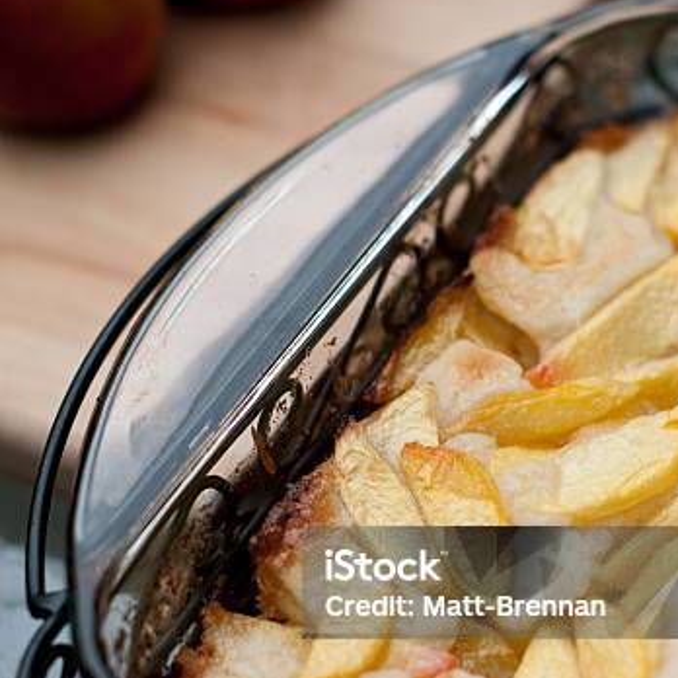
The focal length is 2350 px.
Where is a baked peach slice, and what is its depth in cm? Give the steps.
Position in the image: (546, 412)
Edges: (449, 431), (638, 392)
Size in the image = √((638 − 449)² + (431 − 392)²) = 193 px
True size ≈ 4.9 cm
Depth = focal length × true size / size in the image = 2350 × 4.9 / 193 = 59.7 cm
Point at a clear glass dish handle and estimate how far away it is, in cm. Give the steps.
Position in the image: (267, 289)
Edges: (73, 550), (528, 32)
Size in the image = √((528 − 73)² + (550 − 32)²) = 689 px
True size ≈ 18.0 cm
Depth = focal length × true size / size in the image = 2350 × 18.0 / 689 = 61.4 cm
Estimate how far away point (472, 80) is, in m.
0.677
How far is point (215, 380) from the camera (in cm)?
58.7
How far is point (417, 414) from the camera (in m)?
0.600
